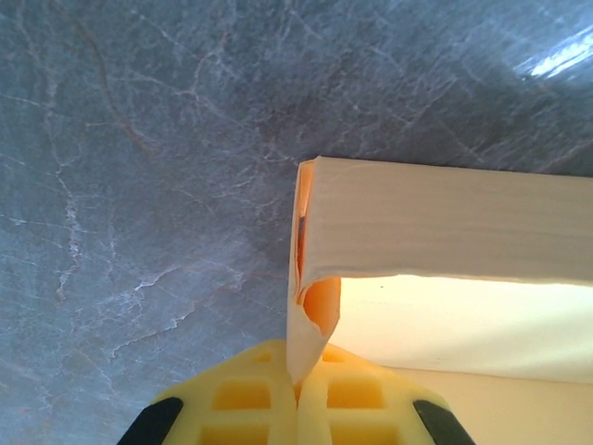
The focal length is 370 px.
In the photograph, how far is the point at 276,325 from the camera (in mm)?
140

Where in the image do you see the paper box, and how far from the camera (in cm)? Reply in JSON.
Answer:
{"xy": [445, 222], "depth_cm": 6.6}

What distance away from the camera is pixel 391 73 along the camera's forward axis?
0.07m

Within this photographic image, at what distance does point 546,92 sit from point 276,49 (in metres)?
0.05

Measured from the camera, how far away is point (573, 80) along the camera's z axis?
69 millimetres

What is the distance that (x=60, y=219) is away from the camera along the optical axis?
0.354 ft

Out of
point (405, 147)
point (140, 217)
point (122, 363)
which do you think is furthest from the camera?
point (122, 363)

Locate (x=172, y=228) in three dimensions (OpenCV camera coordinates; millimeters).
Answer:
(-35, 2, 107)

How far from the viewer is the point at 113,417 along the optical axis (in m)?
0.23

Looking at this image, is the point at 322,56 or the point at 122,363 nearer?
the point at 322,56

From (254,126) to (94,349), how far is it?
0.14 m

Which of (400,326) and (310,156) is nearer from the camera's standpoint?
(310,156)

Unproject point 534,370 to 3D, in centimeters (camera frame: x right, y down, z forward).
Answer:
(9.4, 5.7, 14.1)

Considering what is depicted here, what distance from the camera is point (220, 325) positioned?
143 millimetres

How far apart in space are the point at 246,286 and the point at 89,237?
52 millimetres

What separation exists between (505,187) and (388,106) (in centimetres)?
3.0

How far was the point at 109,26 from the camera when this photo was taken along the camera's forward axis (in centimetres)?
6.9

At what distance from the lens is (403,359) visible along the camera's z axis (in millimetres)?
141
